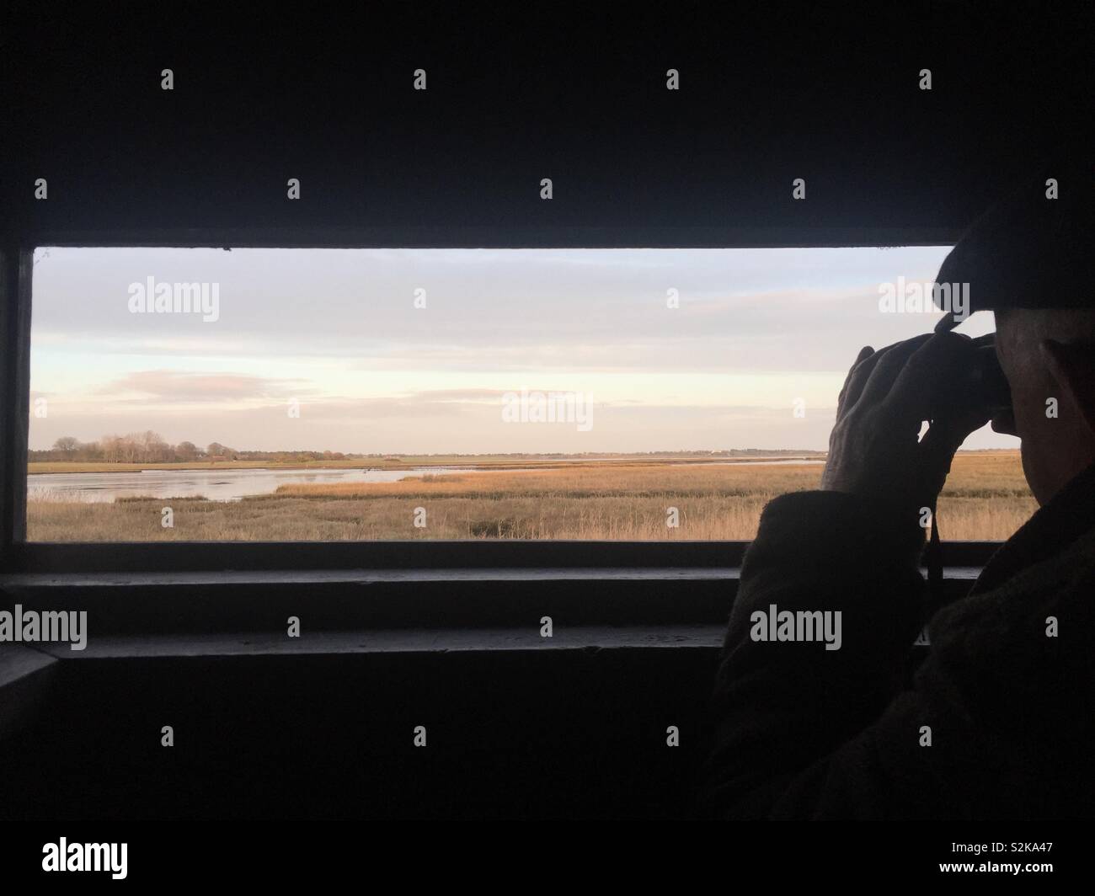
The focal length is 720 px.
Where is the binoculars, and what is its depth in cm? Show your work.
Pixel: (985, 379)
Opposite edges: (979, 336), (991, 414)
Size in the image = √((991 - 979)² + (414 - 336)²) = 79 px
Real size ≈ 7.0 cm
Distance from the camera = focal length · real size / size in the image = 720 · 7.0 / 79 = 63.8 cm
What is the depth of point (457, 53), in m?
0.920
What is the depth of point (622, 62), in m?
0.920
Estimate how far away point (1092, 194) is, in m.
0.522
